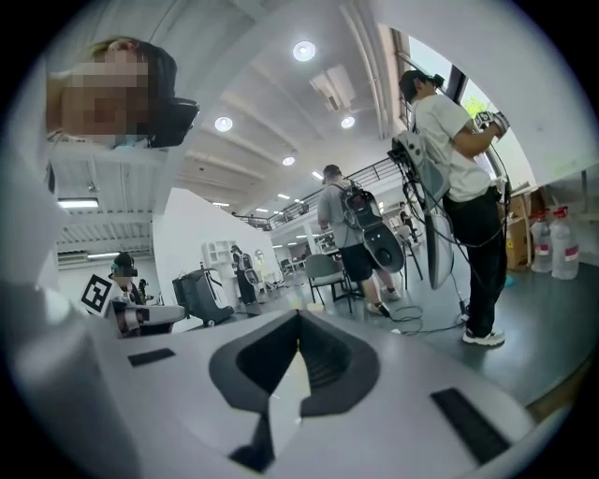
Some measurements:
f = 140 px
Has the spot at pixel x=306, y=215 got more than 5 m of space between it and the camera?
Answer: yes
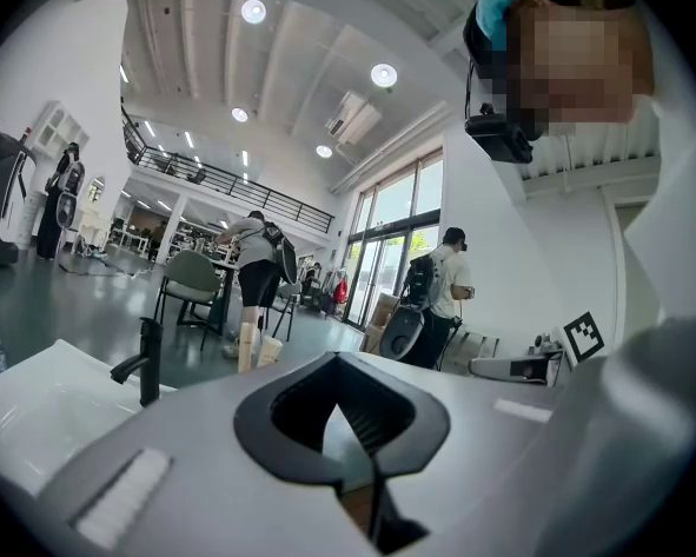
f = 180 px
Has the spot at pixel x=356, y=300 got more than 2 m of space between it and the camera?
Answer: yes
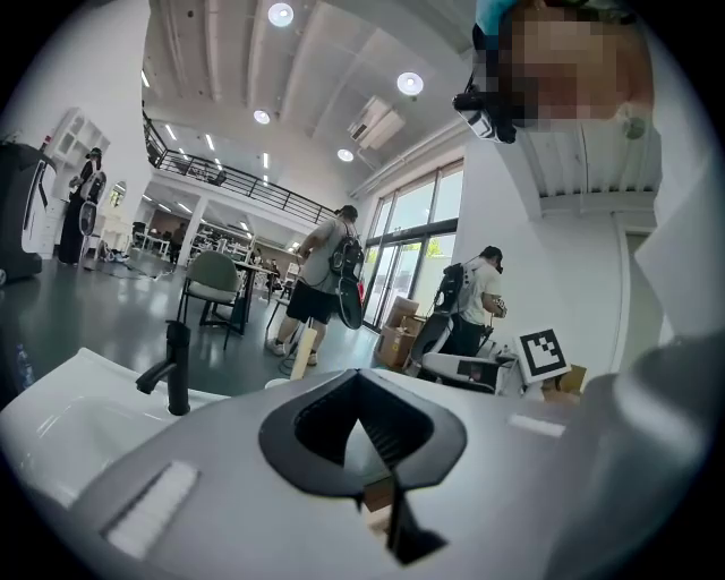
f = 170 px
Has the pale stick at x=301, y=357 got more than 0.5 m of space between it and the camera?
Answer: no
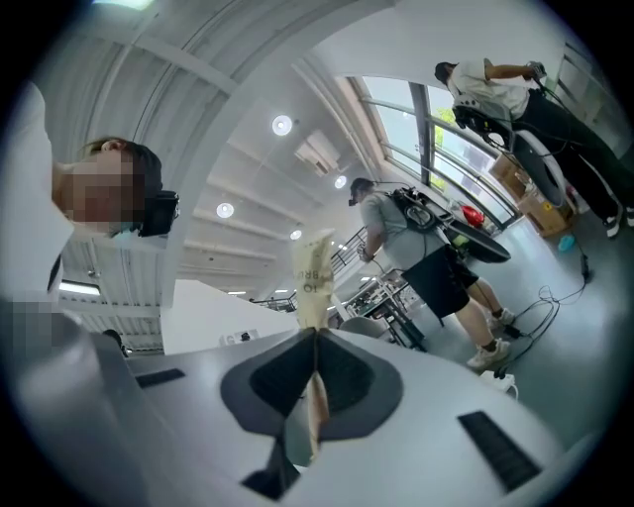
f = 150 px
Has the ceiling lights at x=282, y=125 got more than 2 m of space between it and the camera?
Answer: yes
